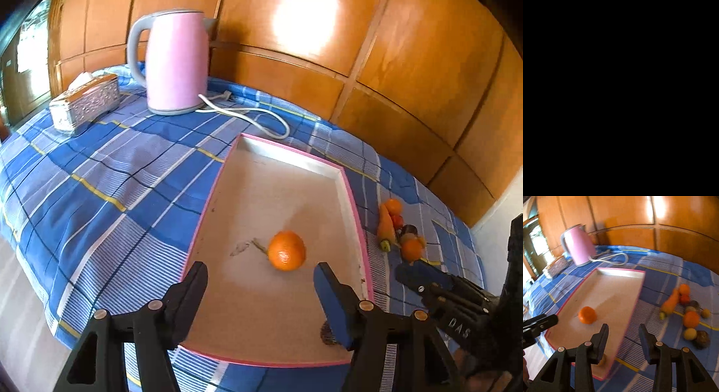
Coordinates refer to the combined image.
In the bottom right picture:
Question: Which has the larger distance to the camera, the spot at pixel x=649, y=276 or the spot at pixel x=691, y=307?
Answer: The spot at pixel x=649, y=276

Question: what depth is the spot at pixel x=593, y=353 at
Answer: 6.4 centimetres

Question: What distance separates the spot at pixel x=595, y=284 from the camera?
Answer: 31.3 centimetres

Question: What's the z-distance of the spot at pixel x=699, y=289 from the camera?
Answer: 22.4 centimetres

